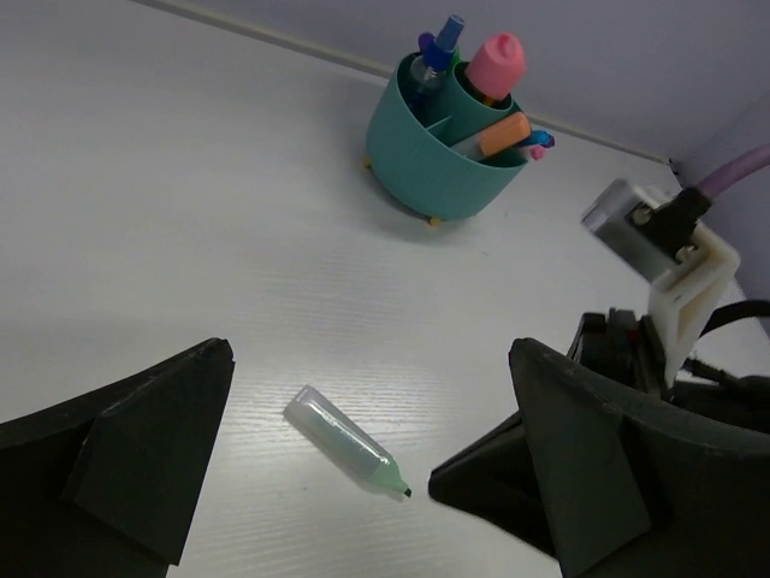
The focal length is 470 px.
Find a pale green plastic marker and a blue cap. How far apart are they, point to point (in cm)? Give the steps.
Pale green plastic marker: pixel (311, 412), depth ≈ 31.3 cm
Blue cap: pixel (437, 57), depth ≈ 38.5 cm
Offset in the image plane ≈ 28.8 cm
Depth offset = 38.5 − 31.3 = 7.2 cm
Straight-line distance = √(offset in the image plane² + depth offset²) = √(28.8² + 7.2²) = 29.7 cm
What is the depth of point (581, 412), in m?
0.097
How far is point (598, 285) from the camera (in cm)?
53.8
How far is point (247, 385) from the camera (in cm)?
31.1
